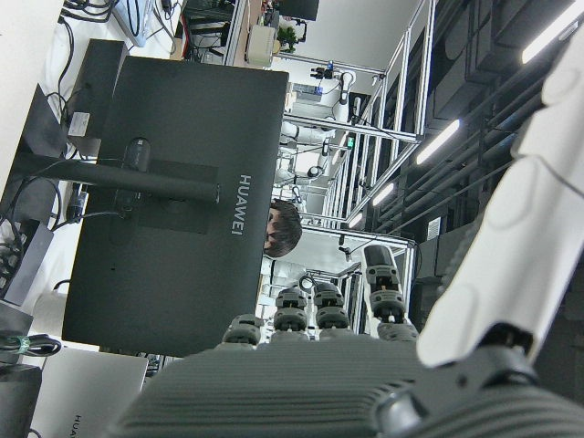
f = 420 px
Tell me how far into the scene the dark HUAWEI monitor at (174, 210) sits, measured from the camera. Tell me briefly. About 727 millimetres from the camera.
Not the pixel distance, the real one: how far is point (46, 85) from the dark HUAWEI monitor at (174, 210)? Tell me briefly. roughly 305 millimetres
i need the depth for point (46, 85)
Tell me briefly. Close to 721 millimetres.
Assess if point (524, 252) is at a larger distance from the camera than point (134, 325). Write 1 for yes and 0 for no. 0
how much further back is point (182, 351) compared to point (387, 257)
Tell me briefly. Roughly 464 millimetres farther from the camera.
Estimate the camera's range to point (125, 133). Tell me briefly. About 760 millimetres.
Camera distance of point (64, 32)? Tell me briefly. Somewhere near 754 millimetres.
